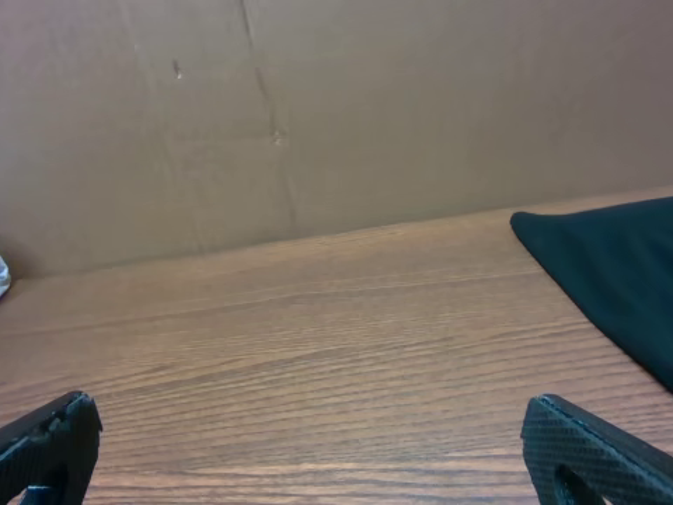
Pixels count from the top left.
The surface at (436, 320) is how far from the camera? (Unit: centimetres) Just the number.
42.6

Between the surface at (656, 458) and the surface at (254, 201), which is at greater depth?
surface at (254, 201)

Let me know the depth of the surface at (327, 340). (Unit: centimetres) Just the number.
42.7

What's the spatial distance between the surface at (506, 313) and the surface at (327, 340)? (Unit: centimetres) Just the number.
16.4

